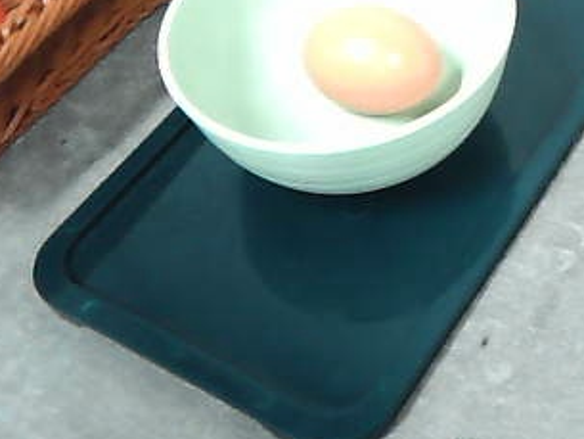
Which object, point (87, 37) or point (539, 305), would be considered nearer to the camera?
point (539, 305)

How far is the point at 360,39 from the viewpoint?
1.143ft

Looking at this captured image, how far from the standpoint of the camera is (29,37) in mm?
362

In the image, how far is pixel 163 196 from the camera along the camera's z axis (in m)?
0.373

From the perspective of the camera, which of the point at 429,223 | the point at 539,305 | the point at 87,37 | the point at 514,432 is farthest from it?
the point at 87,37

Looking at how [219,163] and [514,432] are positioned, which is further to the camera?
[219,163]

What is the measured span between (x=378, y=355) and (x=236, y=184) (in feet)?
0.342

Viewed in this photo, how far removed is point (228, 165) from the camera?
377 mm

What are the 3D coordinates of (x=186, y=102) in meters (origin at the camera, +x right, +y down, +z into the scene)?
(-0.036, -0.041, 0.317)

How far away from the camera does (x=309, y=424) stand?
0.291 meters

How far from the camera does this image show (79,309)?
342 millimetres

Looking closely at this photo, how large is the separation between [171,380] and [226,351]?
2.2cm

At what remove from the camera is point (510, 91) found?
0.369 meters

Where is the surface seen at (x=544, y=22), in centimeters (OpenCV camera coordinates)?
(11.5, -9.0, 38.8)

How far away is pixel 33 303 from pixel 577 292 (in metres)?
0.210

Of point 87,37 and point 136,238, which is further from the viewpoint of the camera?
point 87,37

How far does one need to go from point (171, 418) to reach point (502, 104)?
0.185m

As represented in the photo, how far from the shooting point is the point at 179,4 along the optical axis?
0.347m

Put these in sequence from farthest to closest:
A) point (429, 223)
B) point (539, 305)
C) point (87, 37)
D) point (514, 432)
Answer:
point (87, 37) > point (429, 223) > point (539, 305) > point (514, 432)

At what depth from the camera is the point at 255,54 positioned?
0.375m

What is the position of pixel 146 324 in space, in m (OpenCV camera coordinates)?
(-0.053, 0.039, 0.332)
